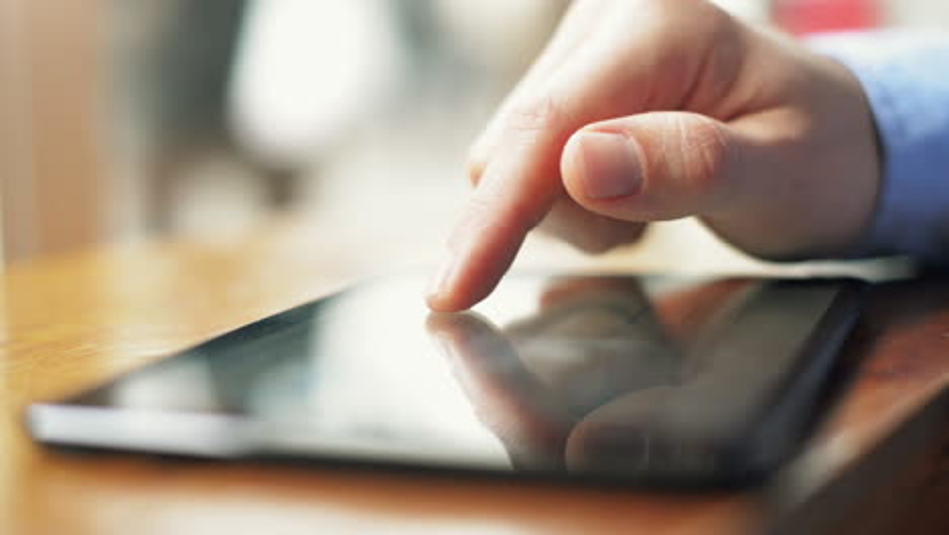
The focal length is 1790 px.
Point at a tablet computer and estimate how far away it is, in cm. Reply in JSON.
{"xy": [495, 384], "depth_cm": 41.6}
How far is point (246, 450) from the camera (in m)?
0.38
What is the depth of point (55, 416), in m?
0.39
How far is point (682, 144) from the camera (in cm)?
50.0
